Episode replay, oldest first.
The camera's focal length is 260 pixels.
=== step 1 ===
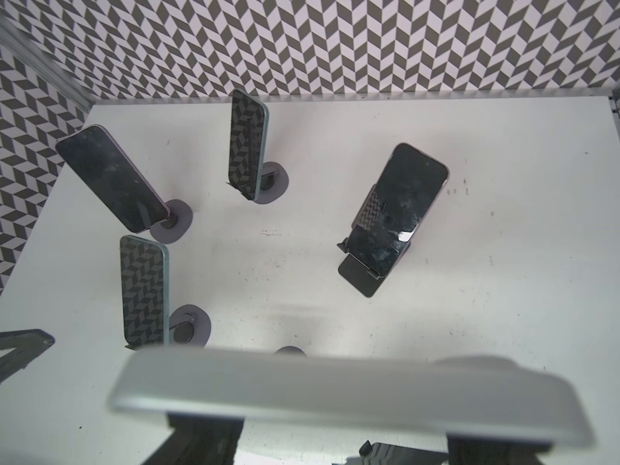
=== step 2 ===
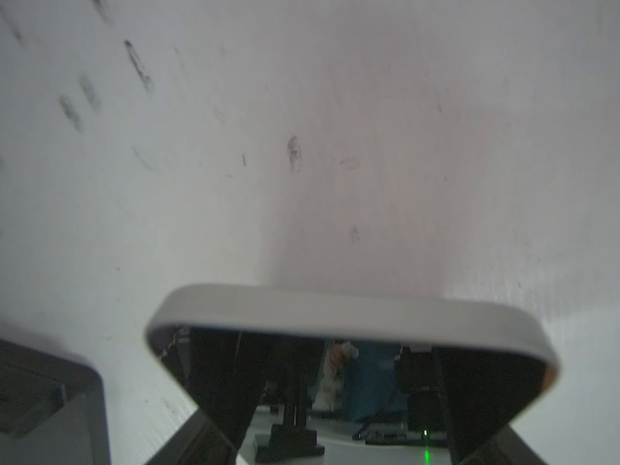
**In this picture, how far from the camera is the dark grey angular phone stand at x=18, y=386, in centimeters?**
11.9 centimeters

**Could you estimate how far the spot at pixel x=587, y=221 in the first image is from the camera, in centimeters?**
39.2 centimeters

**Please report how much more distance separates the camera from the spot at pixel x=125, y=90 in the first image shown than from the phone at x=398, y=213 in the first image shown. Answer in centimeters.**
33.1 centimeters

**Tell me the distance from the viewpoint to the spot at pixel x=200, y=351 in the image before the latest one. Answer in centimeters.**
6.9 centimeters

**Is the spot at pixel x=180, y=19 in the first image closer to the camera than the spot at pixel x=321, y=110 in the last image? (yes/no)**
No

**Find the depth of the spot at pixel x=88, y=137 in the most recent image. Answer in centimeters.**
9.9 centimeters

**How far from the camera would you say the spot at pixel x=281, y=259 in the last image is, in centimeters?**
10.1 centimeters

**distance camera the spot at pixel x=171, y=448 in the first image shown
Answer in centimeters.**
6.6 centimeters

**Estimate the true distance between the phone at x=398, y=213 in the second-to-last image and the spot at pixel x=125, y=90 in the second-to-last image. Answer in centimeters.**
69.0 centimeters

